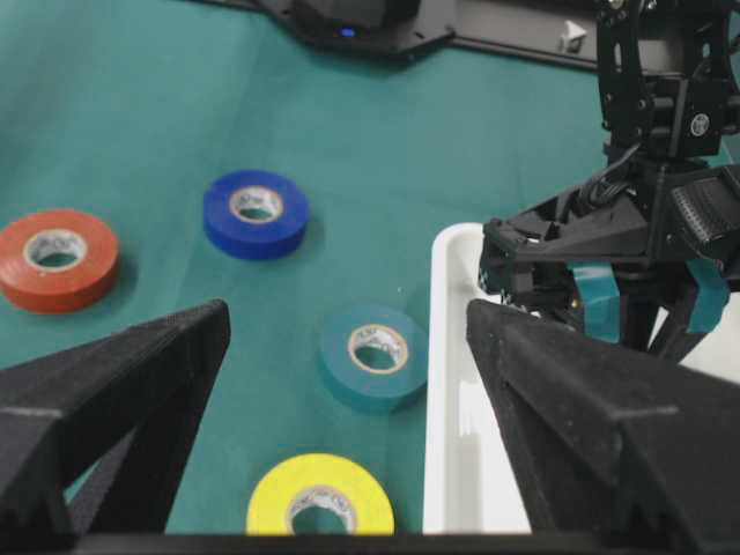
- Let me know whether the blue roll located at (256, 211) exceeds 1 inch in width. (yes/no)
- yes
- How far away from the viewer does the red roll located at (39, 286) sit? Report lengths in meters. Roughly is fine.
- 0.43 meters
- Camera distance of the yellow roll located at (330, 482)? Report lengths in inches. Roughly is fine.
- 15 inches
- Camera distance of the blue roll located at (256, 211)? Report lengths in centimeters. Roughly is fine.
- 52 centimeters
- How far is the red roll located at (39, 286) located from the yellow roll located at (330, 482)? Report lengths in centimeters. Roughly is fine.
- 20 centimeters
